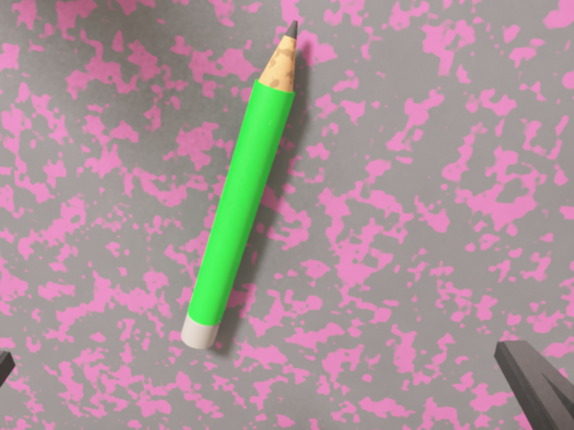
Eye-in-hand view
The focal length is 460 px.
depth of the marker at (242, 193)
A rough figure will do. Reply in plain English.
The camera is 165 mm from the marker at (242, 193).
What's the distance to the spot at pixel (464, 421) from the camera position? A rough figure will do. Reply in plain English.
That's 207 mm.
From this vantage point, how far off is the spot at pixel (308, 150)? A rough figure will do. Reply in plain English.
It's 171 mm away.
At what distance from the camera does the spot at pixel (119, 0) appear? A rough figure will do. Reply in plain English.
It's about 160 mm away.
